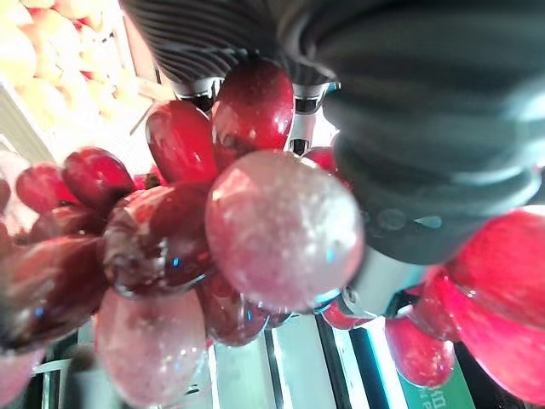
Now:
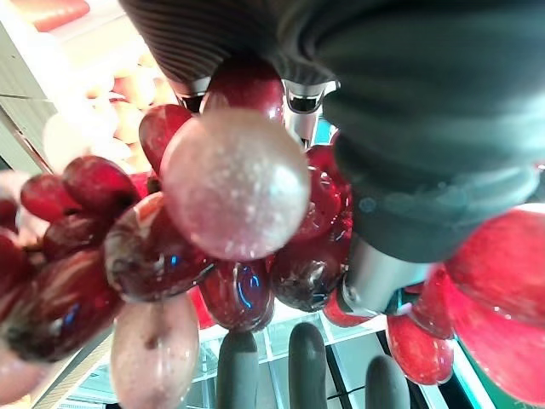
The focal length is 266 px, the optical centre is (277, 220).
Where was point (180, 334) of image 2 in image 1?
moved
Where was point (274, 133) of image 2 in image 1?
moved
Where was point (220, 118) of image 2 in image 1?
moved
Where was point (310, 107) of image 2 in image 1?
on the gripper
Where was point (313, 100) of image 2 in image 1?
on the gripper
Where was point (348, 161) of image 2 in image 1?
on the gripper
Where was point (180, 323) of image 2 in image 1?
moved
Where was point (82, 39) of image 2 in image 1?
out of view
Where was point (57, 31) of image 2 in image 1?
out of view
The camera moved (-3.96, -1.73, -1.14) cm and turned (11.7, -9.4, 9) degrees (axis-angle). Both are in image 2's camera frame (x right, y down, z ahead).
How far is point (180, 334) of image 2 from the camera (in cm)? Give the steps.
Same point in image 1: it moved, so can't triangulate
Estimated depth ≈ 8.0 cm
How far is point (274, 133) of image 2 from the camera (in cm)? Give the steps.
Same point in image 1: it moved, so can't triangulate
Estimated depth ≈ 6.6 cm
